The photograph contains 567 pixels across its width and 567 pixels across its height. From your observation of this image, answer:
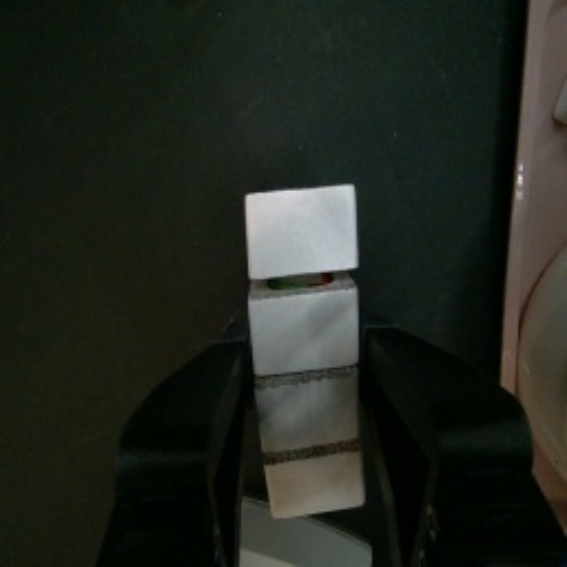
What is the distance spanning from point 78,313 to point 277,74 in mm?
126

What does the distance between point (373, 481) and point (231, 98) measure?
0.154 m

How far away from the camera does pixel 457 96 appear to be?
150 mm

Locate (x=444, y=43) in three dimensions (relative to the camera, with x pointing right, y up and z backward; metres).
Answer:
(0.068, 0.076, -0.147)

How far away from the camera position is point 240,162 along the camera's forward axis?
15.6 cm

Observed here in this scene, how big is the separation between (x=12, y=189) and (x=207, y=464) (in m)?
0.157

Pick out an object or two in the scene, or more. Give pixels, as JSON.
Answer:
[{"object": "white sushi roll", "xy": [304, 266]}]

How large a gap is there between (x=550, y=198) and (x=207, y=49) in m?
0.155

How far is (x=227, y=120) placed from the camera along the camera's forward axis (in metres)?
0.155

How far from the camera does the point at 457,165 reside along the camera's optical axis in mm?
154

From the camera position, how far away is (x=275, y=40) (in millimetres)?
151

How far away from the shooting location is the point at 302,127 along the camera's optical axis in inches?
6.08

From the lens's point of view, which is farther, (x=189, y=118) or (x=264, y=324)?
(x=189, y=118)

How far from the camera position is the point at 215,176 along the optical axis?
0.156m

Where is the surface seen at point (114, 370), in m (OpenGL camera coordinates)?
(-0.084, -0.033, -0.170)

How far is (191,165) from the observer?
0.156m
